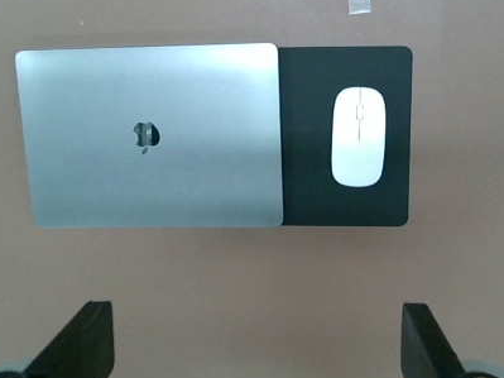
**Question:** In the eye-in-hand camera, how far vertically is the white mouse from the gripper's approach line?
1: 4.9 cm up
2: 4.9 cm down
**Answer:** 1

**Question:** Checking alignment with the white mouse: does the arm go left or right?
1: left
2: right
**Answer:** 2

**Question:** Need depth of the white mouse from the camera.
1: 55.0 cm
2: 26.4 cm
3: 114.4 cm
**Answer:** 1

